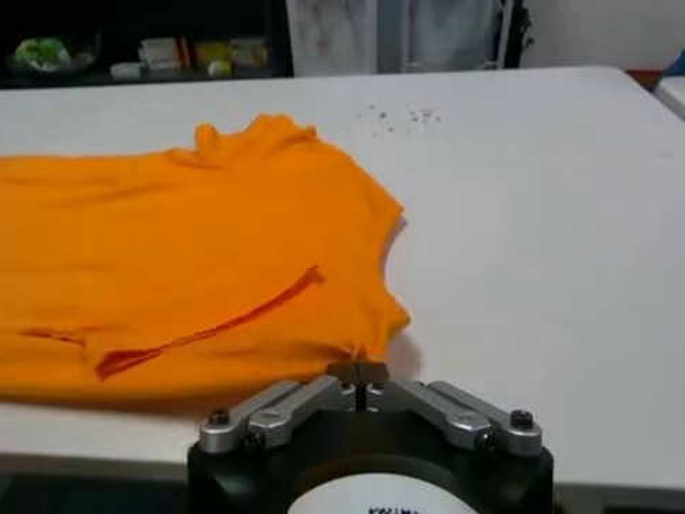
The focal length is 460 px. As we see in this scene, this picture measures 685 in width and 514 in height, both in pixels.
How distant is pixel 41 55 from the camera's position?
1779mm

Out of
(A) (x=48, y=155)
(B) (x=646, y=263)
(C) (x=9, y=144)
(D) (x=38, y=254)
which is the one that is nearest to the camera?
(B) (x=646, y=263)

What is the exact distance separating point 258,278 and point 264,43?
5.754ft

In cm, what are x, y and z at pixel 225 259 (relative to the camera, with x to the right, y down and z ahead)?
(-9.5, 0.2, 36.8)

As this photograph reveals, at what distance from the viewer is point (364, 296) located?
0.319 meters

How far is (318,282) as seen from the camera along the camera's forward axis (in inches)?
13.39

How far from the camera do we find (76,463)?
0.820 ft

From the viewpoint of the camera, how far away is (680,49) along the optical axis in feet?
6.058

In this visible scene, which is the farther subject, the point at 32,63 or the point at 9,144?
the point at 32,63

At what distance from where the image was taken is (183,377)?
0.270m

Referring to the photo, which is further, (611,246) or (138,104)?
(138,104)

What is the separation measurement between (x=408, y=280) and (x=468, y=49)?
1855 millimetres

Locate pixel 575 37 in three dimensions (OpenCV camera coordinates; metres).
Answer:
(0.939, -0.885, 1.850)

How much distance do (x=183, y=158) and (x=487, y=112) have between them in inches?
14.54

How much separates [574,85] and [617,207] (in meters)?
0.298

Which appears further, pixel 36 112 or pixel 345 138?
pixel 36 112

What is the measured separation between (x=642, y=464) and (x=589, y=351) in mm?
72

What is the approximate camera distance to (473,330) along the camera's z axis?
12.01 inches

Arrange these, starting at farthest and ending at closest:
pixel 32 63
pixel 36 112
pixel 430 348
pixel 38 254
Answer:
pixel 32 63 → pixel 36 112 → pixel 38 254 → pixel 430 348

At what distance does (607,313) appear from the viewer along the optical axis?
12.24 inches

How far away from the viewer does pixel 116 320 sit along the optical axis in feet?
1.050

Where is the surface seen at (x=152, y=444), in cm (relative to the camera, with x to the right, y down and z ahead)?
(-10.7, 10.5, 25.2)

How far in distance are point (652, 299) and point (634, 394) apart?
8.8 cm
